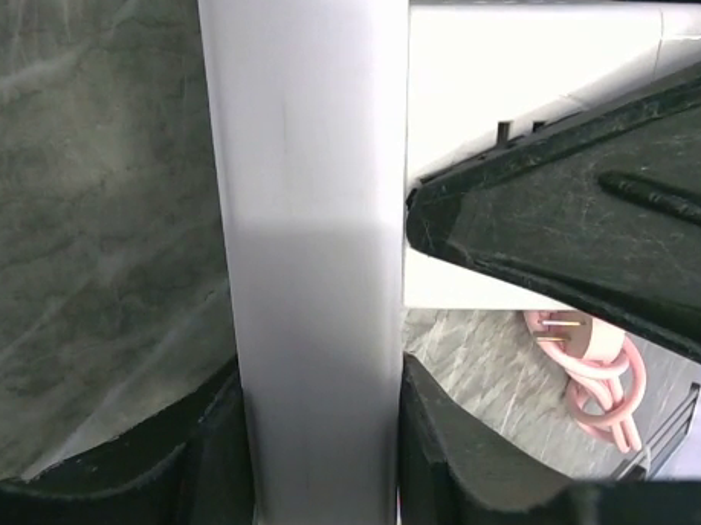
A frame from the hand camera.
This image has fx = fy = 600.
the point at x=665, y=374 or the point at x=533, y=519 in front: the point at x=533, y=519
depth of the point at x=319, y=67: 8.7 cm
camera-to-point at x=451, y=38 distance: 10.4 cm
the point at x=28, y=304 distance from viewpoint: 13.0 cm
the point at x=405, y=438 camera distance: 10.9 cm
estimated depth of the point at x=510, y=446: 8.8 cm
